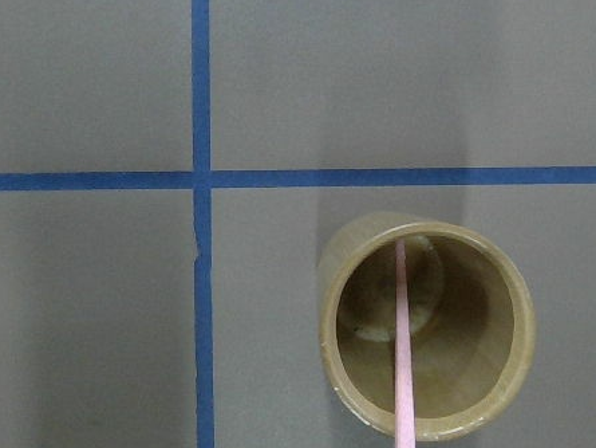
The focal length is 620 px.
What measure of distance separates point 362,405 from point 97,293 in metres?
0.193

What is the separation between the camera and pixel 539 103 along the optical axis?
35.4cm

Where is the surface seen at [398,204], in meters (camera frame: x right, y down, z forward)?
(0.059, -0.011, 0.359)

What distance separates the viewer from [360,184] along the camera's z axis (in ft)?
1.177

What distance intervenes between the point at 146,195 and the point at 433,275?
0.170m

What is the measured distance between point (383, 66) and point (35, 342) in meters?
0.256

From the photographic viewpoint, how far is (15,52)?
356 mm

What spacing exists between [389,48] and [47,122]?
0.200 meters

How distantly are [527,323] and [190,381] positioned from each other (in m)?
0.207

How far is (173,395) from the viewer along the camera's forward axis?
0.368 metres

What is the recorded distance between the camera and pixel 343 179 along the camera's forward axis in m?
0.359

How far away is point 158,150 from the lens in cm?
35.9

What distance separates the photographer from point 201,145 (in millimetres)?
358

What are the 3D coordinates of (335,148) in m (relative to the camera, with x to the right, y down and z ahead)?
(0.022, -0.044, 0.357)

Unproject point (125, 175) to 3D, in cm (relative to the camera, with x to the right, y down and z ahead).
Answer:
(-9.9, -2.8, 36.0)

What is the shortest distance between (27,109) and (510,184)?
0.282 m

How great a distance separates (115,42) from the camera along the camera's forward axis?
0.355m

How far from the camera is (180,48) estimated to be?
35.5 cm
